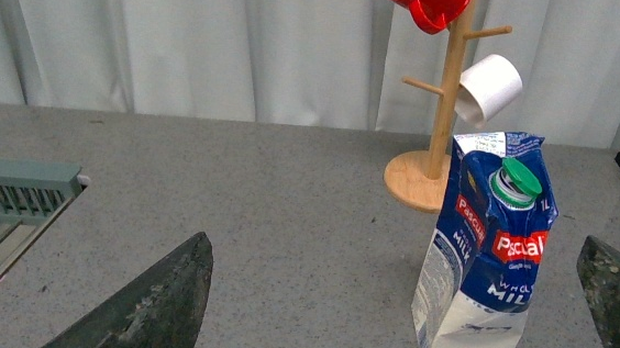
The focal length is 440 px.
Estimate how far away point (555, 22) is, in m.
0.615
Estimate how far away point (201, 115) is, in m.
0.718
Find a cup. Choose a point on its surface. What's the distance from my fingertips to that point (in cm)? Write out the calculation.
Where the fingertips would meet: at (395, 249), depth ~ 10.2 cm
Cup: at (489, 85), depth ~ 51.1 cm
Ahead = object depth - fingertip depth = 51.1 - 10.2 = 40.9 cm
Right of the fingertips ~ 15.1 cm
Down from the fingertips ~ -11.7 cm
Distance = sqrt(ahead**2 + right**2 + down**2) = sqrt(40.9**2 + 15.1**2 + (-11.7)**2) = 45.1 cm
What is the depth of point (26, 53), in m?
0.682
